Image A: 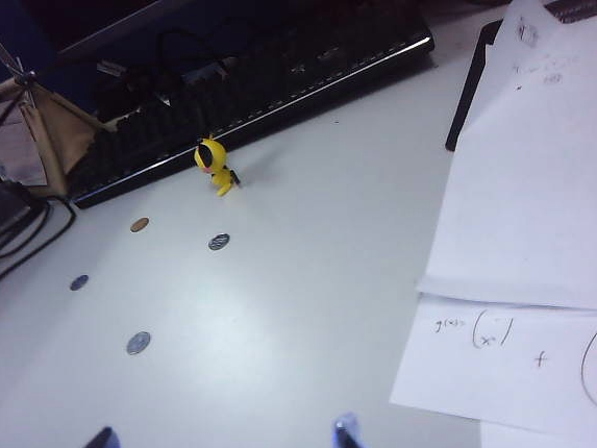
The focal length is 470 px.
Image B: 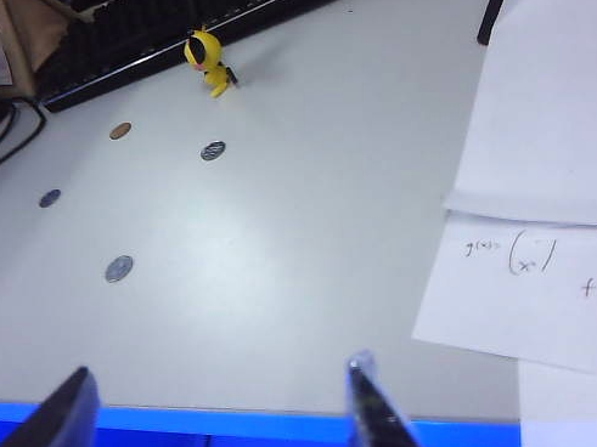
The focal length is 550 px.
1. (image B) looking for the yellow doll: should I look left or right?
left
